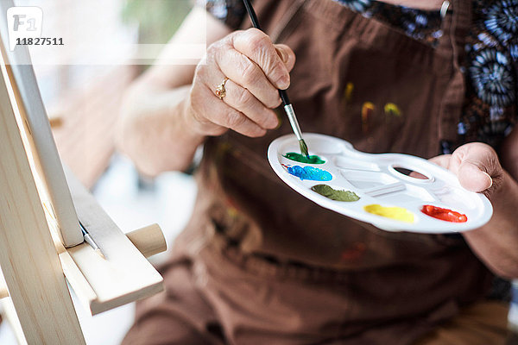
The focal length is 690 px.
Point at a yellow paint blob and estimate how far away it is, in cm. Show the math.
Location: (390, 212)
Edges: (363, 206), (413, 217)
Span in the image = √((413 - 363)² + (217 - 206)²) = 51 px
True span ≈ 4.6 cm
Depth = focal length × true span / span in the image = 690 × 4.6 / 51 = 62.2 cm
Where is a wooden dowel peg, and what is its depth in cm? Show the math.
Location: (148, 240)
Edges: (126, 234), (167, 245)
Span in the image = √((167 - 126)² + (245 - 234)²) = 42 px
True span ≈ 4.0 cm
Depth = focal length × true span / span in the image = 690 × 4.0 / 42 = 65.7 cm
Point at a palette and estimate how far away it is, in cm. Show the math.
Location: (380, 187)
Edges: (268, 154), (490, 216)
Span in the image = √((490 - 268)² + (216 - 154)²) = 230 px
True span ≈ 22.2 cm
Depth = focal length × true span / span in the image = 690 × 22.2 / 230 = 66.6 cm
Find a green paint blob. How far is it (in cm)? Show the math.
Location: (335, 193)
Edges: (311, 187), (359, 198)
Span in the image = √((359 - 311)² + (198 - 187)²) = 49 px
True span ≈ 4.6 cm
Depth = focal length × true span / span in the image = 690 × 4.6 / 49 = 64.8 cm
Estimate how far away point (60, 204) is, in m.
0.619
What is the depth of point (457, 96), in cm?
81.9
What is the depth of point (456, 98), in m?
0.820
